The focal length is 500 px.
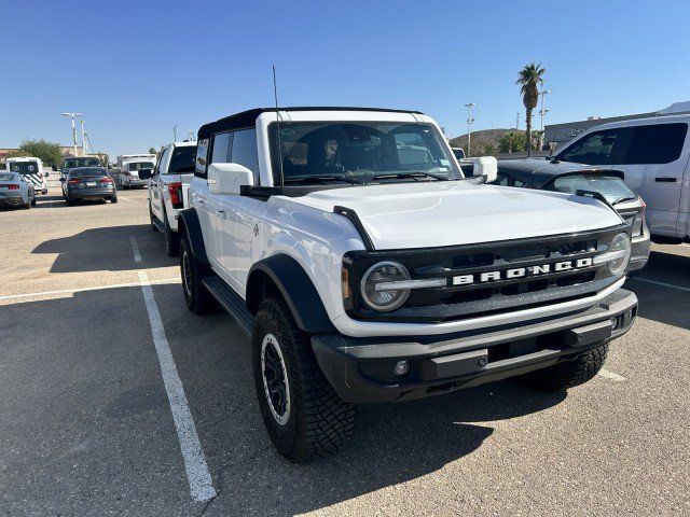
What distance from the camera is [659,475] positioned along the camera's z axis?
2609 millimetres

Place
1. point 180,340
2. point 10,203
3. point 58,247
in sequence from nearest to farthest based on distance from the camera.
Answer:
point 180,340, point 58,247, point 10,203

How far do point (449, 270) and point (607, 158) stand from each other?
6178 mm

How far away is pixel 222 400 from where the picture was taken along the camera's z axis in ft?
11.7

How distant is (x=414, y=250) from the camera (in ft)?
7.36

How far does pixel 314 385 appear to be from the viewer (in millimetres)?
2479

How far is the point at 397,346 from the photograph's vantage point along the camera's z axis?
2.23 meters

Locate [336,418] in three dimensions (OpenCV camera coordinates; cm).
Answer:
(-4, 83, 257)

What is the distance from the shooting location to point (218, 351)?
4.45 metres

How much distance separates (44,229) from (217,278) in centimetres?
1029

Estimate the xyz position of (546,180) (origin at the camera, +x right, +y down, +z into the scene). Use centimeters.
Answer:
(232, -90, 575)

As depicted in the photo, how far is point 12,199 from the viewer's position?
1769cm

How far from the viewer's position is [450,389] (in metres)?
2.37

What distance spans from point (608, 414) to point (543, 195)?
4.85ft

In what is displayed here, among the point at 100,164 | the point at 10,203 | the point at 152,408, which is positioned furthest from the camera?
the point at 100,164

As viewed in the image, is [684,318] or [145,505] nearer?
[145,505]

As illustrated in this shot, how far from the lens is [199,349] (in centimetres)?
453

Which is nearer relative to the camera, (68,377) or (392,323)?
(392,323)

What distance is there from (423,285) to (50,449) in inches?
97.9

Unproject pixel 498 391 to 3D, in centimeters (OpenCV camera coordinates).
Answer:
(111, 96, 360)

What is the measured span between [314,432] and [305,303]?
2.22 ft

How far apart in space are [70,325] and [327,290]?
409 cm

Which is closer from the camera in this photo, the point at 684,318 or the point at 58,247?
the point at 684,318
